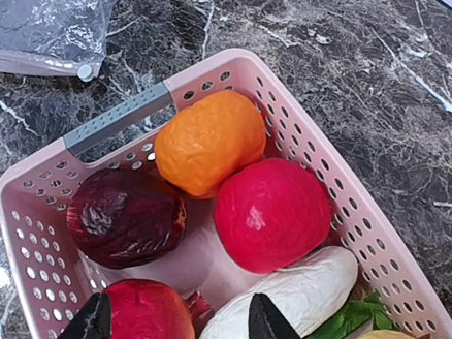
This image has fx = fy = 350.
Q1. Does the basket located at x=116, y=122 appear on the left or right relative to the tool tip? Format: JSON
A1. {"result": "left"}

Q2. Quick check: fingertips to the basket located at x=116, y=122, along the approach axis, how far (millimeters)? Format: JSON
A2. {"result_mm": 152}

